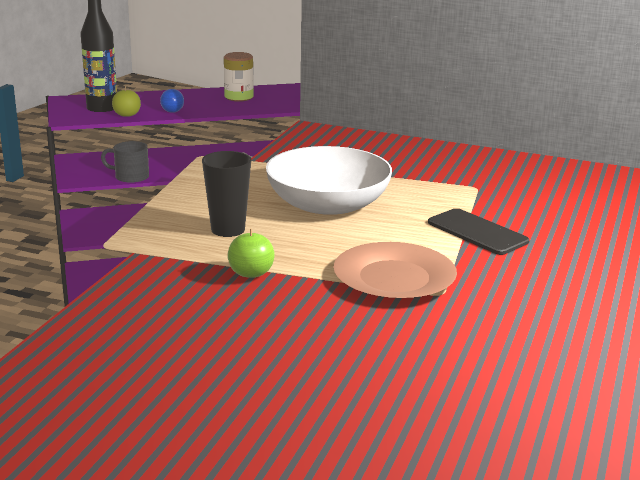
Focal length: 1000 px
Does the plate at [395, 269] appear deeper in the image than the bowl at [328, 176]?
no

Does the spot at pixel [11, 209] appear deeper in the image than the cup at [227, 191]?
yes

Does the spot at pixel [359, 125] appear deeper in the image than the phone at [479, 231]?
yes

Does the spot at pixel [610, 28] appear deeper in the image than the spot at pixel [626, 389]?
yes

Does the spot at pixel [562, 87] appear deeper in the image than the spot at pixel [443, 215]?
yes

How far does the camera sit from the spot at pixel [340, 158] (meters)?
1.65

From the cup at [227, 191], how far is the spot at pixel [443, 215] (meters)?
0.34

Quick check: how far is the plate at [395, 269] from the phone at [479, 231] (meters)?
0.18

